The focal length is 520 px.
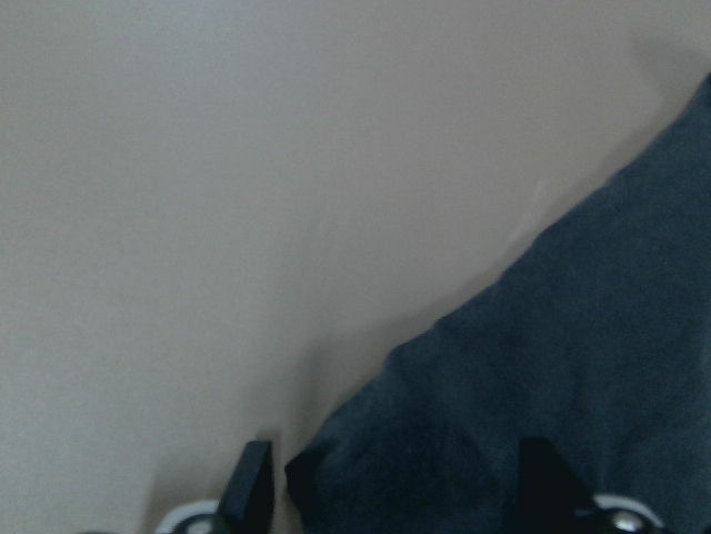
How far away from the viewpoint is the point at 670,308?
0.227 meters

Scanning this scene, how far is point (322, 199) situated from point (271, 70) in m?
0.055

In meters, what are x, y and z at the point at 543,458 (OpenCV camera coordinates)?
(0.049, 0.050, 0.135)

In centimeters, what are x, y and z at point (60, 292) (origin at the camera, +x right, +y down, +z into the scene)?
(-8.5, 0.7, 14.8)

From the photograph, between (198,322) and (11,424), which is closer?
(11,424)

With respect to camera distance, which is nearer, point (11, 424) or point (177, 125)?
point (11, 424)

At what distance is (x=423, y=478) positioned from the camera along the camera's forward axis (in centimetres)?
17.4

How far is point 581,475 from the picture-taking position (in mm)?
194

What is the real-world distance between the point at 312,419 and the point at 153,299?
2.37 inches

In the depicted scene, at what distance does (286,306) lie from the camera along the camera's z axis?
169 mm

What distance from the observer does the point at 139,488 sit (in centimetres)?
13.6

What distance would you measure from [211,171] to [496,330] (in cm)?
11.9

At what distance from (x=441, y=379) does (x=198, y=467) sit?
86mm

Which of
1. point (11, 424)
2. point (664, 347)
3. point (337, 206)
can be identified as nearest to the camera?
point (11, 424)

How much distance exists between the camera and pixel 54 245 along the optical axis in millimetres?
152

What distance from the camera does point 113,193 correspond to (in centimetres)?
16.3

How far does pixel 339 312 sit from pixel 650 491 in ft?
0.481

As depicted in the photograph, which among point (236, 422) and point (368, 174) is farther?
point (368, 174)

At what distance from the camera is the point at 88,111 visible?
0.558ft

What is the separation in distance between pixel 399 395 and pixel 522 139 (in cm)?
12.3

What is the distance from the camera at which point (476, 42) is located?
0.232m

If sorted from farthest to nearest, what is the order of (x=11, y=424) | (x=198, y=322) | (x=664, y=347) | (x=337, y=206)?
(x=664, y=347), (x=337, y=206), (x=198, y=322), (x=11, y=424)

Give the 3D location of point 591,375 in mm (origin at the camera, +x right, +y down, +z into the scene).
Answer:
(95, 43, 208)
